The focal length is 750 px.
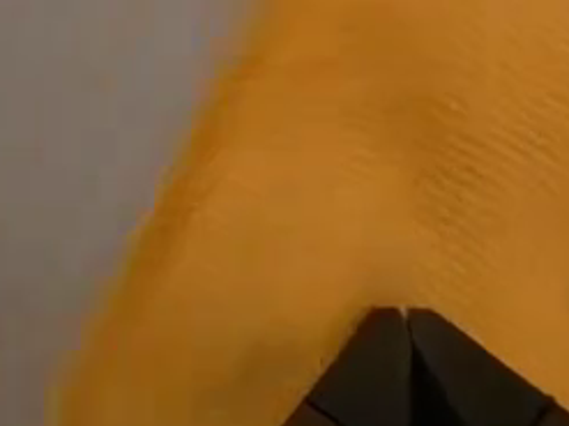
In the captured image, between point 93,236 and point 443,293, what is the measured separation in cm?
5.1

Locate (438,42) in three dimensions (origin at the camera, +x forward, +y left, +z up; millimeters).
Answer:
(112, -24, 26)

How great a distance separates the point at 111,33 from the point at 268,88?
23 mm

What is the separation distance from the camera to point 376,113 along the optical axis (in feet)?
0.36

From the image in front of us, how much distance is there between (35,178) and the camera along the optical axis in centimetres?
9.8

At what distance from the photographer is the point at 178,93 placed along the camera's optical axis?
0.344 feet

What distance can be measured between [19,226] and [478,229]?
0.07 m

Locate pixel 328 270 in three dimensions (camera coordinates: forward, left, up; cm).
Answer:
(10.8, -0.6, -0.8)

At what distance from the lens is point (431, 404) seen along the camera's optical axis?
80 mm

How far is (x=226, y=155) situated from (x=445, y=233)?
35 millimetres

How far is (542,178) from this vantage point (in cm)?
11.5

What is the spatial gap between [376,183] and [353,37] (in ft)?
0.07

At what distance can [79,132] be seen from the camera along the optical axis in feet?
0.33

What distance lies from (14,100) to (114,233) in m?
0.02

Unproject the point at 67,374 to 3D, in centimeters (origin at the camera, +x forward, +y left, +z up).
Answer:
(9.5, 2.7, -2.0)

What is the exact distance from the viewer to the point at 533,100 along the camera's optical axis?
0.378 feet

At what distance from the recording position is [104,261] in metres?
0.10

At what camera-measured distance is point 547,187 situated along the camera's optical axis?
0.12m
